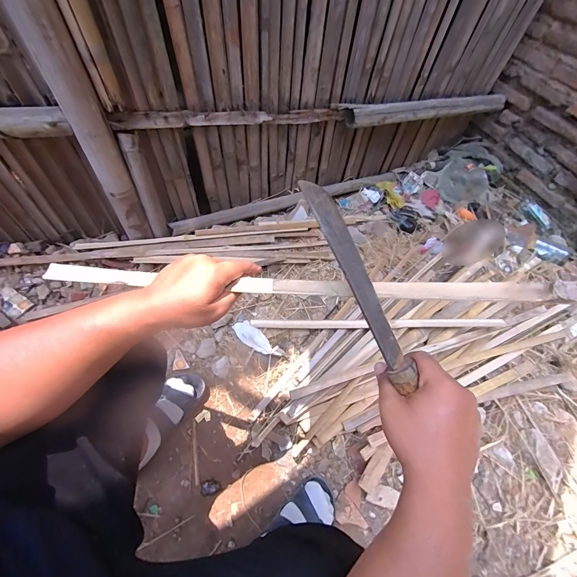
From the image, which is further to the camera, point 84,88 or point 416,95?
point 416,95

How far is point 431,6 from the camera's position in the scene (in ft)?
2.685

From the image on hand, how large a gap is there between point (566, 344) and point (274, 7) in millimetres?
1218

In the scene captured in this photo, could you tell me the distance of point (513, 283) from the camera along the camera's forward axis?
11.49 inches

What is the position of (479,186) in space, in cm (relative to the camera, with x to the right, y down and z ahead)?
(80.2, -42.8, 124.1)

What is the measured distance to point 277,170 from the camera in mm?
997

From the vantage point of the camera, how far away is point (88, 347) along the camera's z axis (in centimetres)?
31.5

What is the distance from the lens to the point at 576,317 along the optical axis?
3.086 feet

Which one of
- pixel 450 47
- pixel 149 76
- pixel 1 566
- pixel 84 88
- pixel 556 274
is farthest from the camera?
pixel 556 274

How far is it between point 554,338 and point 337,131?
936 mm

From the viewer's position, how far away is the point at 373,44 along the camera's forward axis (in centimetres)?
83.5

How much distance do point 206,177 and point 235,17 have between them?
0.397 meters

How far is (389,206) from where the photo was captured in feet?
3.833

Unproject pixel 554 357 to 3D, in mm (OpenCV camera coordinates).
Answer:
(776, 202, 861)

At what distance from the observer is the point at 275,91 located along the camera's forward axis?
0.810 meters

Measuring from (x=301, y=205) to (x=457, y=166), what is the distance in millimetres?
694

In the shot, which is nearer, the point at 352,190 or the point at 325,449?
the point at 325,449

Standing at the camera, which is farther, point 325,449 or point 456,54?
point 456,54

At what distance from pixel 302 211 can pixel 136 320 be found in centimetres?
83.2

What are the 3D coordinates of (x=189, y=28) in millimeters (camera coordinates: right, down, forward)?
(-216, -566, 644)

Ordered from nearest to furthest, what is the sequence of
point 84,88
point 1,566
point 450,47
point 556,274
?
point 1,566, point 84,88, point 450,47, point 556,274

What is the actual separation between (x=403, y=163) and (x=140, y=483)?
4.570 ft

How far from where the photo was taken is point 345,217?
113.0cm
